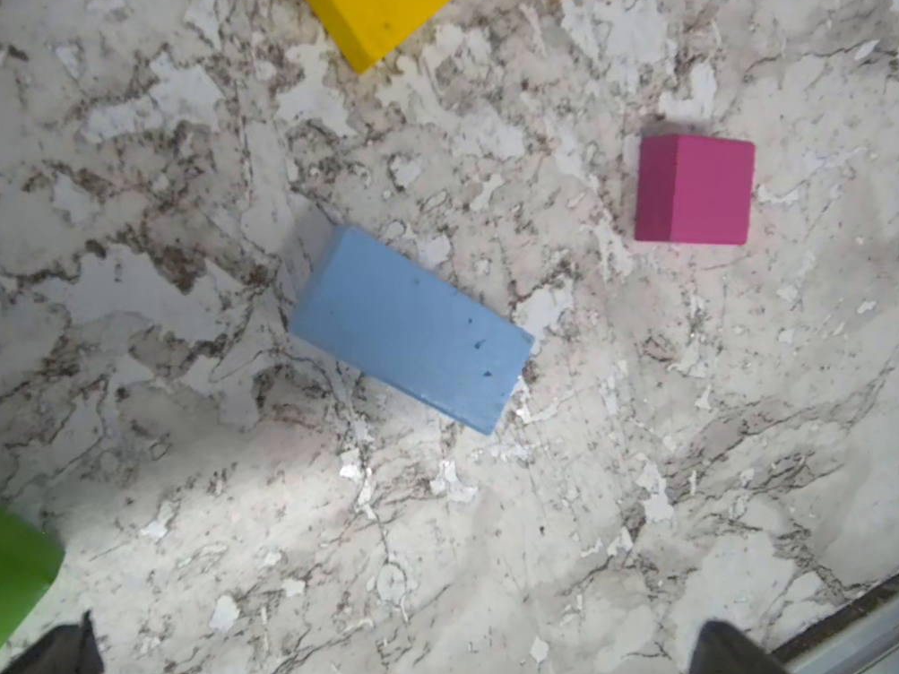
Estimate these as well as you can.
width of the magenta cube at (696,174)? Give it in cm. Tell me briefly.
The magenta cube at (696,174) is roughly 3.4 centimeters across.
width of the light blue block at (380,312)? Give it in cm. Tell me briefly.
The light blue block at (380,312) is roughly 2.8 centimeters across.
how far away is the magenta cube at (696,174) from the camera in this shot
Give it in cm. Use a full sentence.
From the viewpoint of this photo, the magenta cube at (696,174) is 17.8 centimeters away.
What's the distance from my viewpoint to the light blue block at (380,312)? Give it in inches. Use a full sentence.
The light blue block at (380,312) is at a depth of 6.0 inches.
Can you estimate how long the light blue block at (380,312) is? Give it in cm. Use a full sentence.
The overall length of the light blue block at (380,312) works out to 6.2 centimeters.
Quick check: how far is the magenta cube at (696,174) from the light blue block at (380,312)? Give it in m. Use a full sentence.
A straight line from the magenta cube at (696,174) to the light blue block at (380,312) would be 0.104 meters long.
